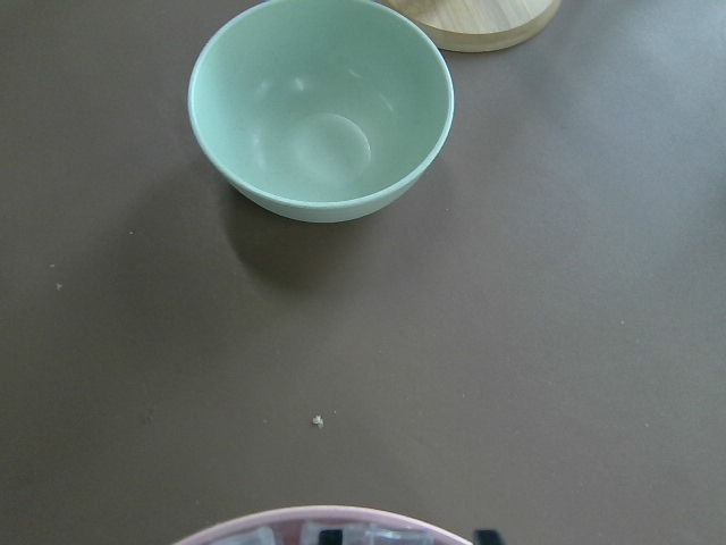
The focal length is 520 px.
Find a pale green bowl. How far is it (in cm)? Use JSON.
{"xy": [321, 99], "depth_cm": 31.3}
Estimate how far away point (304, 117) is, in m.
0.31
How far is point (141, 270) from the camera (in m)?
0.29
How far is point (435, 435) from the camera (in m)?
0.26
